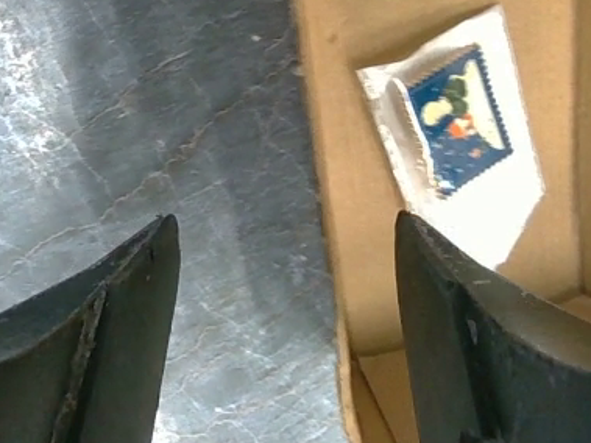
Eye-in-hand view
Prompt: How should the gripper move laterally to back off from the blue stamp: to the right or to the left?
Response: left

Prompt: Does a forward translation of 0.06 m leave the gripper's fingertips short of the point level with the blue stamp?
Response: no

